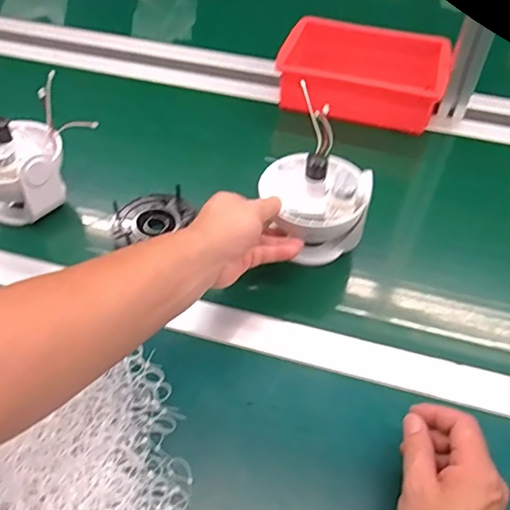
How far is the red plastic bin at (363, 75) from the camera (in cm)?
80.9
